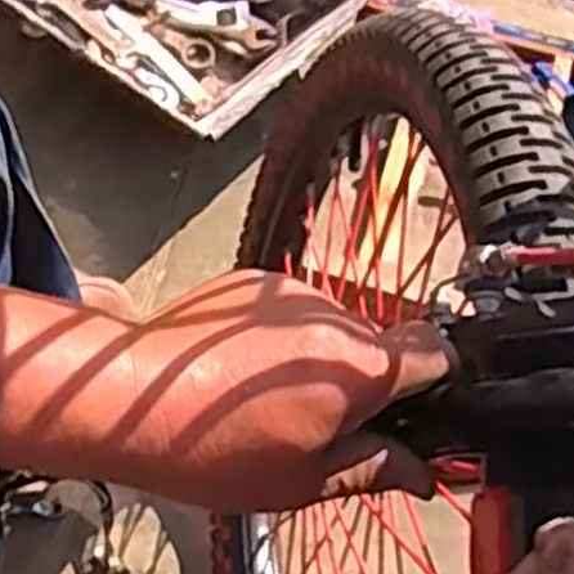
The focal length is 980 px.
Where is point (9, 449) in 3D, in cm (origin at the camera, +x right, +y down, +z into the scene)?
(-9.0, 5.3, 31.6)

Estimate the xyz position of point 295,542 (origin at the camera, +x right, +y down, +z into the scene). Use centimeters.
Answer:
(0.6, 19.0, 73.6)

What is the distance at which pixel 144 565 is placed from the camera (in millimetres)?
809

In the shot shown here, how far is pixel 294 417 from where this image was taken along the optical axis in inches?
13.15

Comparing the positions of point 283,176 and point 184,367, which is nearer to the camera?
point 184,367

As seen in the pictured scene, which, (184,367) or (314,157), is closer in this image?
(184,367)

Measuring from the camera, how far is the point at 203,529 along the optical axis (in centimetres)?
81.9

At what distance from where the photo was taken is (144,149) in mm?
1011

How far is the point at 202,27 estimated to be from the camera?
105.8 cm

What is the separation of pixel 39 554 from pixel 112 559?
6.1cm

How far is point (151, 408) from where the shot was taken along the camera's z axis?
12.94 inches

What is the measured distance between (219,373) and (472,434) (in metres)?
0.097

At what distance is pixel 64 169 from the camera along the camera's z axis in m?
0.996

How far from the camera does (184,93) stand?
1030 millimetres

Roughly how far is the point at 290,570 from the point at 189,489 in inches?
16.08

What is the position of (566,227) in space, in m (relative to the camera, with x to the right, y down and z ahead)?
(0.111, -0.024, 0.397)

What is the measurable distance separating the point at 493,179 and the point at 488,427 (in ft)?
0.362

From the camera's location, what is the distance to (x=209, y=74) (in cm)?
104.4

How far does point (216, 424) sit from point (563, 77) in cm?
80.1

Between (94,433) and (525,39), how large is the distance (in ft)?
2.745
